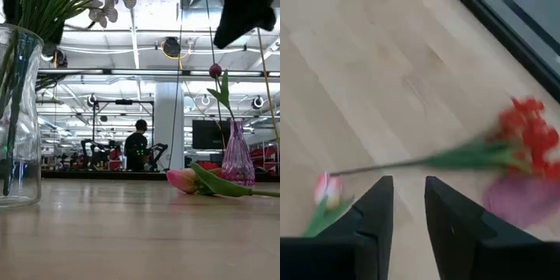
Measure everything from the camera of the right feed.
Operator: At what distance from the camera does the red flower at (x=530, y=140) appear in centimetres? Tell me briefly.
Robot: The red flower at (x=530, y=140) appears at a camera distance of 37.1 cm.
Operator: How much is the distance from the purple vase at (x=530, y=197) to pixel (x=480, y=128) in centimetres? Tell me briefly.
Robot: The straight-line distance between the purple vase at (x=530, y=197) and pixel (x=480, y=128) is 11.6 cm.
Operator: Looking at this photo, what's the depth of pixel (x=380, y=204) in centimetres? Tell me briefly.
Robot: Looking through the camera, pixel (x=380, y=204) is about 7.5 cm away.
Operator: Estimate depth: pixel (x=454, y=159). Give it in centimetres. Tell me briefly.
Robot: The estimated depth of pixel (x=454, y=159) from the camera is 35.4 cm.
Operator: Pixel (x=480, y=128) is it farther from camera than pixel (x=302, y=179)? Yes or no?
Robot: Yes
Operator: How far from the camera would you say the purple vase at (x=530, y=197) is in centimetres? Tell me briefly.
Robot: The purple vase at (x=530, y=197) has a depth from the camera of 35.8 cm.
